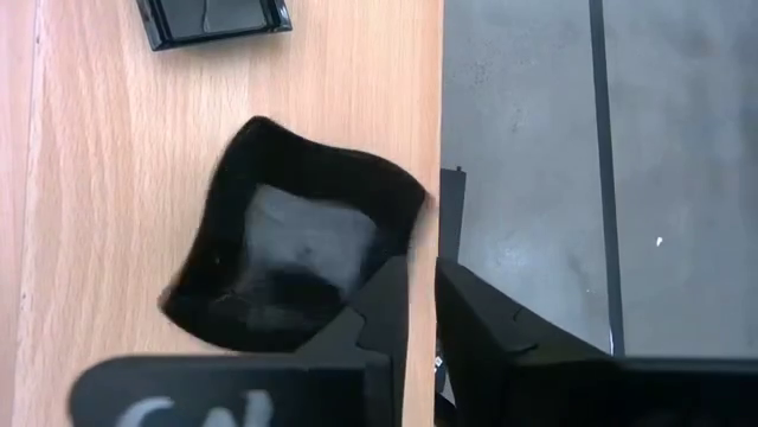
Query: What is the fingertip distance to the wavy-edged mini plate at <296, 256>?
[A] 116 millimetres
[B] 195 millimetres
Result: A
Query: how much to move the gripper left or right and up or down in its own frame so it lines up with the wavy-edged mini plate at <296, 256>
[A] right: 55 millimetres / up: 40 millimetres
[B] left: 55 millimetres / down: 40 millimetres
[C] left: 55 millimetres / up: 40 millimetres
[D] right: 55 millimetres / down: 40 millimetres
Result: B
